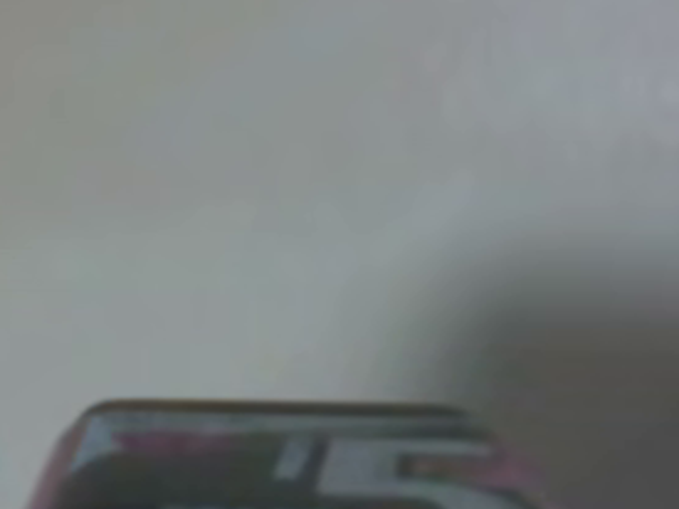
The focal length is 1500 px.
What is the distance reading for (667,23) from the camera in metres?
0.273

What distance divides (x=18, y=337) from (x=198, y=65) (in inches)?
2.27

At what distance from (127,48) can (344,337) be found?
0.064 m

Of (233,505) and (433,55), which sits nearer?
(233,505)

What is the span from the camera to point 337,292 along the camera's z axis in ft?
0.865

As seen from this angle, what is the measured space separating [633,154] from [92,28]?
98 mm

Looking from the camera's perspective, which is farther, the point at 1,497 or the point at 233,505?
the point at 1,497

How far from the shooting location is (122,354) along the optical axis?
25.9cm

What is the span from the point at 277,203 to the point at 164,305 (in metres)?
0.027

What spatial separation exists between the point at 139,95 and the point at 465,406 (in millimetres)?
79

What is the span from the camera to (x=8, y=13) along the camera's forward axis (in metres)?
0.266

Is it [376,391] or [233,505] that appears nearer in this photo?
[233,505]

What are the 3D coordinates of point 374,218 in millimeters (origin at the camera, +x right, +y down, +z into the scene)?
(6, -6, 265)

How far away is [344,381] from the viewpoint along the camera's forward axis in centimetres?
26.1

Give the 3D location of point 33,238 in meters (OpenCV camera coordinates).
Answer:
(-0.054, -0.003, 0.261)

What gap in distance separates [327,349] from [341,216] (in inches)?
0.93

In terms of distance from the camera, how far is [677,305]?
26.5 cm

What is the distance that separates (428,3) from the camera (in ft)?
0.888

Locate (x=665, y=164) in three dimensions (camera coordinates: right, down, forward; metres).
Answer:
(0.057, -0.016, 0.269)

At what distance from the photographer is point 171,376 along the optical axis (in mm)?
259

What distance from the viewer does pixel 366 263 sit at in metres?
0.264
